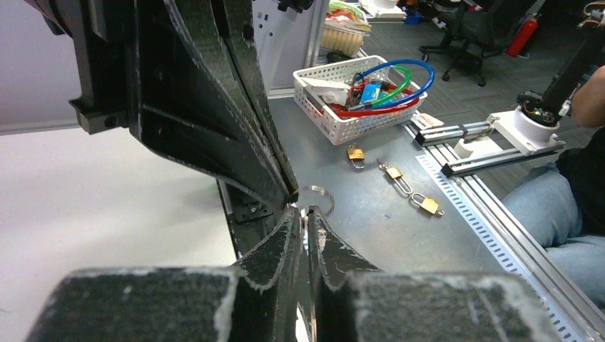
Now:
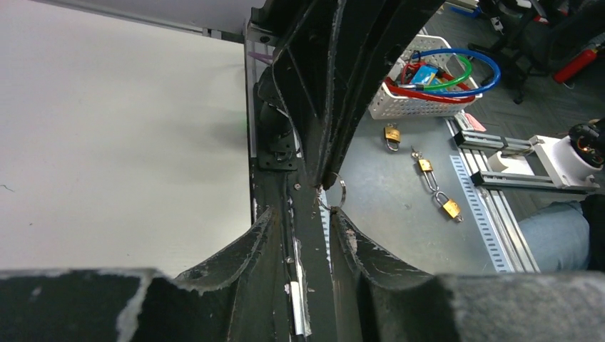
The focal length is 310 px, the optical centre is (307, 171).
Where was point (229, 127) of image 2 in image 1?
[200, 192]
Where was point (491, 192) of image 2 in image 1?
[465, 179]
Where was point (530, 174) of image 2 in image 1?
[497, 150]
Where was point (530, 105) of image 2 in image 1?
[494, 83]
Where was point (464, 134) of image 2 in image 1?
[423, 133]
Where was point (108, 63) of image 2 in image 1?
[79, 168]
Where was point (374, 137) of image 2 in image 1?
[340, 161]
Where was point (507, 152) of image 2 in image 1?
[470, 136]
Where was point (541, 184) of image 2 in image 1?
[510, 156]
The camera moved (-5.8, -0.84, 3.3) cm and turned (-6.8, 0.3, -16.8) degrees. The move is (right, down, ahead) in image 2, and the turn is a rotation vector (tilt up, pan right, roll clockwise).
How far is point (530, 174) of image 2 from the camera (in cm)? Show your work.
Same point in image 1: (497, 150)
Lens distortion: small
Corrected for the turn = (497, 150) rotated by (6.8, -0.3, 16.8) degrees = (499, 169)
Parallax in x = 499 − 530 = -31 px
Pixels from centre = 499 − 307 = 192 px
Depth = (focal length × move right − pixels from centre × move ahead) / parallax = (310 × (-5.8) − 192 × 3.3) / (-31) = (-1798 − 633.6) / (-31) = -2431.6 / (-31) = 78.4 cm
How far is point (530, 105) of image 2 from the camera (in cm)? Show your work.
Same point in image 1: (494, 83)
Lens distortion: small
Corrected for the turn = (494, 83) rotated by (6.8, -0.3, 16.8) degrees = (521, 103)
Parallax in x = 521 − 530 = -9 px, too small to triangulate
Depth ≈ 276.6 cm
